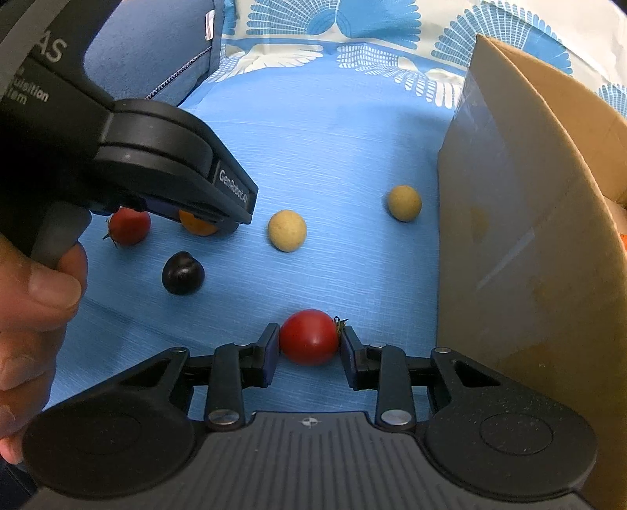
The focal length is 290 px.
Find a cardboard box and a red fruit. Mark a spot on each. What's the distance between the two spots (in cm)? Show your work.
Cardboard box: pixel (532, 163), depth ≈ 9.4 cm
Red fruit: pixel (308, 337), depth ≈ 13.1 cm
Gap across the image ≈ 12.3 cm
Depth gap = 13.1 - 9.4 = 3.7 cm
Total distance = √(gap across the image² + depth gap²) = √(12.3² + 3.7²) = 12.8 cm
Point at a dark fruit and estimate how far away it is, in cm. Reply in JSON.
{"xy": [183, 273], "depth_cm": 17.0}
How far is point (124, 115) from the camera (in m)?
0.05
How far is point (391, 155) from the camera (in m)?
0.25
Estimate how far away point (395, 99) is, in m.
0.30
